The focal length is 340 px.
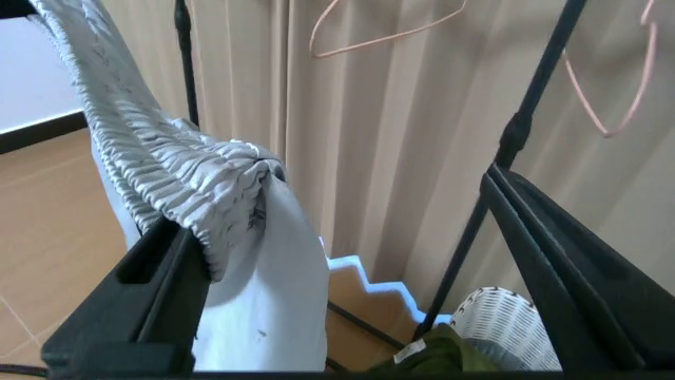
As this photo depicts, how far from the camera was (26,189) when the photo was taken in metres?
1.358

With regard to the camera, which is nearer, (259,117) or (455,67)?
(455,67)

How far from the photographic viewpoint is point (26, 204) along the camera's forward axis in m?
1.295

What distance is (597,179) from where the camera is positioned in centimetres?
68.0

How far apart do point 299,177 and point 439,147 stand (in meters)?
0.463

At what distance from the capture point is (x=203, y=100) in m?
1.127

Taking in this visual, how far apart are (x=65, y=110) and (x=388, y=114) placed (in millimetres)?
1706

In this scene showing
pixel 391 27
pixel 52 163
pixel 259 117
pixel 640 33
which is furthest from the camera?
pixel 52 163

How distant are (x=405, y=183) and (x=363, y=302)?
42.6 centimetres

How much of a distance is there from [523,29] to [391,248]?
2.223ft

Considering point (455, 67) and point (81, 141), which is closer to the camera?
point (455, 67)

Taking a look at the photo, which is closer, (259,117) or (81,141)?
(259,117)

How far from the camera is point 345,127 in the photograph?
87.2 centimetres

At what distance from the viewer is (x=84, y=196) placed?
1.356 meters

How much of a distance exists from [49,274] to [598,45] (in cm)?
154.9

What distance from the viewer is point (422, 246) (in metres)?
1.001

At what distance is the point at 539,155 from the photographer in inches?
27.78

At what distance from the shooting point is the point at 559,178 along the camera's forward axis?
2.335 feet

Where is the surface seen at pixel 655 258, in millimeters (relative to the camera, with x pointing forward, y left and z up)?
(714, -675, -145)

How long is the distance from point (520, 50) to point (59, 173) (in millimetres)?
1748

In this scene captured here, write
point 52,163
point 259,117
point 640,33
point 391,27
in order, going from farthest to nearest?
1. point 52,163
2. point 259,117
3. point 391,27
4. point 640,33

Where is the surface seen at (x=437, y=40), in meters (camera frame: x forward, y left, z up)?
(0.688, -0.204, 0.302)

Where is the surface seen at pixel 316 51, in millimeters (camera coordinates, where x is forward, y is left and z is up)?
(849, 49, 346)
